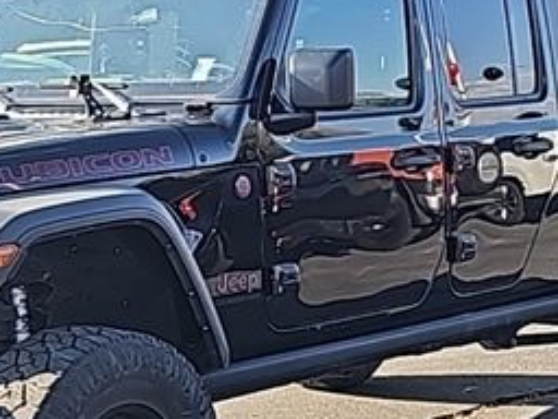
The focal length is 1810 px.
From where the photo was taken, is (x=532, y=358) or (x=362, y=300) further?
(x=532, y=358)

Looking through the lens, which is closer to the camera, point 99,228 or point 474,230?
point 99,228

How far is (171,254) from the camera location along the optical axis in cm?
561

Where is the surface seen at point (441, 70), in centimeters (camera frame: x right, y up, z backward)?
(61, 52, -694)

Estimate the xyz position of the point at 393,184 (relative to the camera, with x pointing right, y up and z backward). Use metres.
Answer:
(0.41, 0.09, -6.58)

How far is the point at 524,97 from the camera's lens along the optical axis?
7346 mm

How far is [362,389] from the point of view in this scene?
29.5 feet

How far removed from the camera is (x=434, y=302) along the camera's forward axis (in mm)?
6924

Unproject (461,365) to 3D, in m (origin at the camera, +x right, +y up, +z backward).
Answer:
(0.97, -0.83, -9.69)

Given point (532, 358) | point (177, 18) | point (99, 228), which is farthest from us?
point (532, 358)

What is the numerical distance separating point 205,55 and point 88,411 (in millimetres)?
1653

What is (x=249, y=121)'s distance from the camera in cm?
605

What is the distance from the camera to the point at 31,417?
4.97 meters

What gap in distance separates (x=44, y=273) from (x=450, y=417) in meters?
3.27

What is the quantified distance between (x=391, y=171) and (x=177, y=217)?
1.10m

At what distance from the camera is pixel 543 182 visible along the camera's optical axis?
737cm

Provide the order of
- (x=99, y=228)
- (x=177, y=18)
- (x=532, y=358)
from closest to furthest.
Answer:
(x=99, y=228), (x=177, y=18), (x=532, y=358)

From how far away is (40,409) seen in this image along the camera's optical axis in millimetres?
4985

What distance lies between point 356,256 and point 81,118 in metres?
1.11

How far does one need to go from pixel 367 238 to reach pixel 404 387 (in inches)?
107

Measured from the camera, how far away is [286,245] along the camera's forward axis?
6176 mm

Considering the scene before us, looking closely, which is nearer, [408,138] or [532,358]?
[408,138]

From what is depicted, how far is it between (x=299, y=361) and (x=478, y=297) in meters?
1.17
